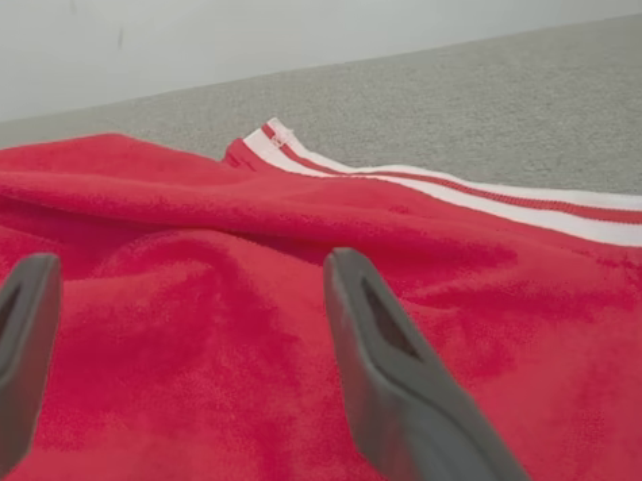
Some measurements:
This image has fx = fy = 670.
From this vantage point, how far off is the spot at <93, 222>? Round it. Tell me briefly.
It's 0.20 m away.
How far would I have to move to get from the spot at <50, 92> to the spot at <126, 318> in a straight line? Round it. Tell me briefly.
Roughly 0.48 m in a straight line.
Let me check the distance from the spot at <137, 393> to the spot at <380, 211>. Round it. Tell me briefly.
0.08 m
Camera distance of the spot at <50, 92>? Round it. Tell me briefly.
Close to 0.59 m.
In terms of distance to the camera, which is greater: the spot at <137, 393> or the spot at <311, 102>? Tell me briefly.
I think the spot at <311, 102>.
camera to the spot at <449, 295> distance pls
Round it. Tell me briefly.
Approximately 0.17 m.
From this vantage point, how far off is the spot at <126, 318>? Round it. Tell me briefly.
0.18 m, roughly.
